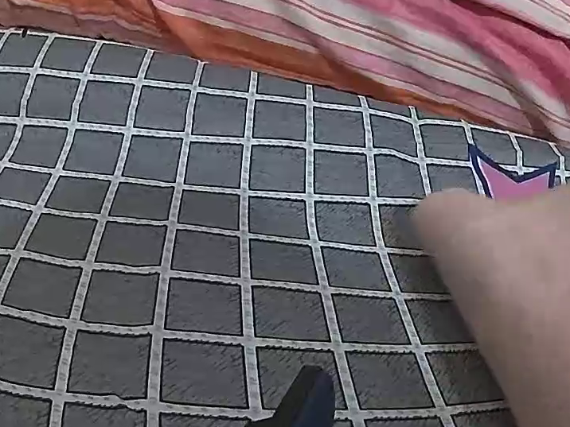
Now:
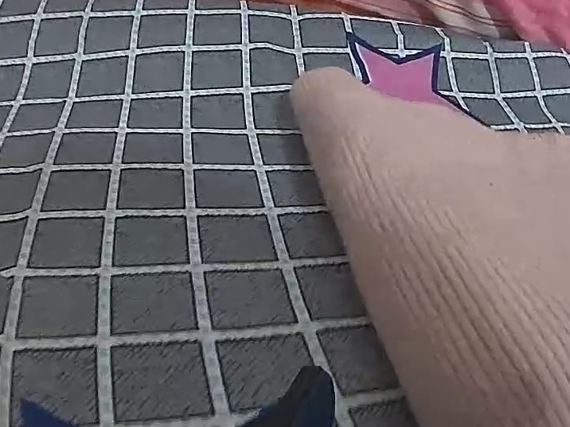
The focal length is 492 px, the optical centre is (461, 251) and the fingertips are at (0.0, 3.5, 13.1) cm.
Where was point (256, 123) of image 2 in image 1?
[386, 241]
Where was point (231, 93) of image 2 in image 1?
[356, 202]
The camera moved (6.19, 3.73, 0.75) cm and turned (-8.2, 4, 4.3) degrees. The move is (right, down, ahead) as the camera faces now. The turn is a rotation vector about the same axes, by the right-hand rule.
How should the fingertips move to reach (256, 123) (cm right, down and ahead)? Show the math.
In image 1: (386, 241)
Lens distortion: too large to triangulate
Depth ≈ 28.9 cm
Right of the camera ≈ -13.1 cm
Down from the camera ≈ -8.3 cm
From the fingertips = (right, down, depth) − fingertips = (-13.1, -8.3, 28.9) − (0.0, 3.5, 13.1) = (-13.1, -11.8, 15.8) cm
Between the fingers? no
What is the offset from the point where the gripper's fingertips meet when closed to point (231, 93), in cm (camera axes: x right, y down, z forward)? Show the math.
In image 1: (356, 202)
Lens distortion: too large to triangulate
Depth ≈ 29.1 cm
Right of the camera ≈ -15.4 cm
Down from the camera ≈ -10.6 cm
From the fingertips = (right, down, depth) − fingertips = (-15.4, -10.6, 29.1) − (0.0, 3.5, 13.1) = (-15.4, -14.1, 16.0) cm
Between the fingers? no
